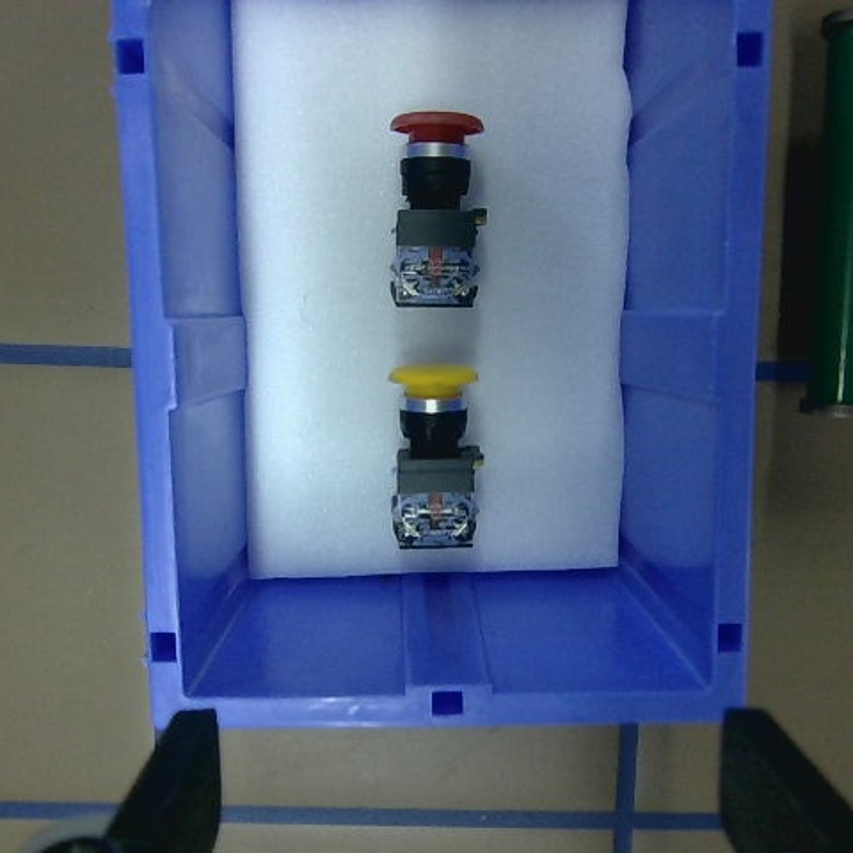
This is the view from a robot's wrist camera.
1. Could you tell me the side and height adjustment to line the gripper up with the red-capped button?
1 cm left / 16 cm up
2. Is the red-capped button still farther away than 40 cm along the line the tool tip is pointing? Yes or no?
no
